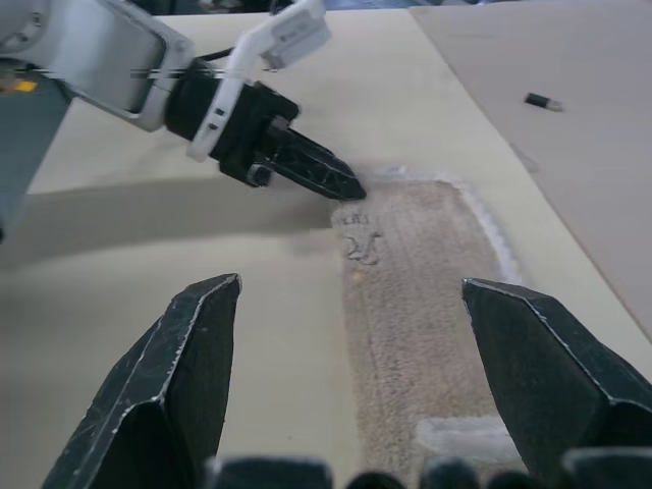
Along the viewing direction, how far away is the surface at (211,247), in centimeters? Number only.

26.4

What's the camera depth reading for the surface at (309,14), in centimeters? Number only.

23.1

Could you tell me how far apart the surface at (114,242) and the surface at (571,404) really are, in centimeters? Number only.

27.1

